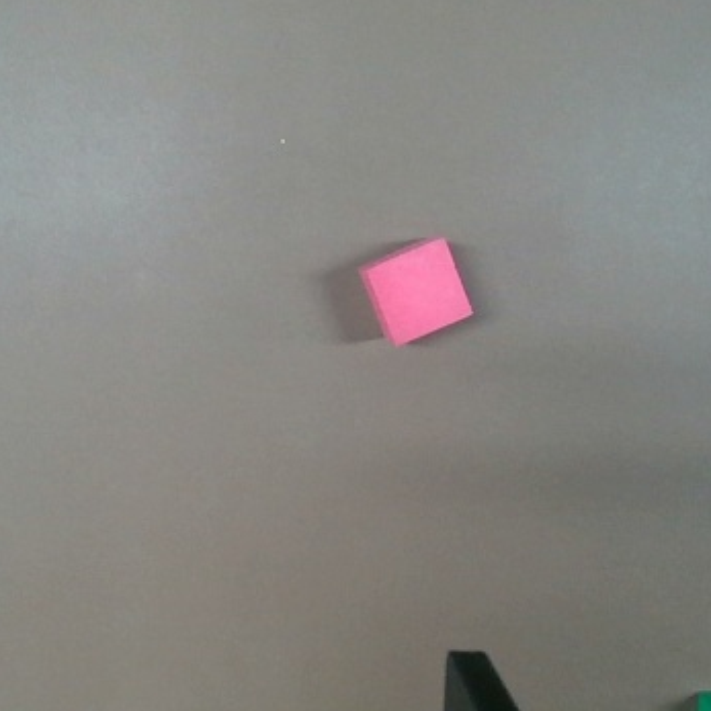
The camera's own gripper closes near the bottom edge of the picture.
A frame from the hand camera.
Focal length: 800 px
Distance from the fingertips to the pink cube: 44 cm.
